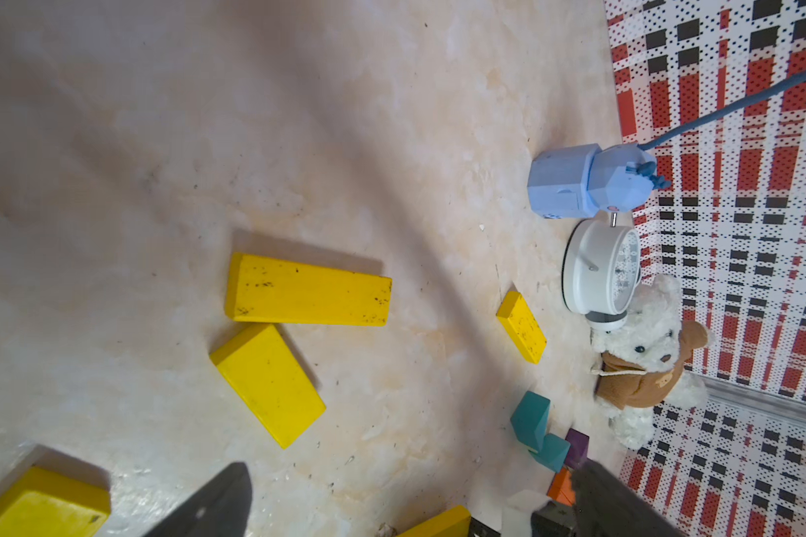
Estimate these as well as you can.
> After a pan to centre the yellow bar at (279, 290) that stops halfway, on which side of centre does the yellow bar remain, left or right?
left
> Scanning the photo from left to right, which object comes up first: the teal block at (529, 418) or the yellow bar?
the yellow bar
> If a robot cleared objects in order of distance from the camera, nearest first, would the teal block at (529, 418) be cleared before the yellow bar?
no
> If a crop mistakenly cut the teal block at (529, 418) out of the photo, which half was removed, left or right?
right
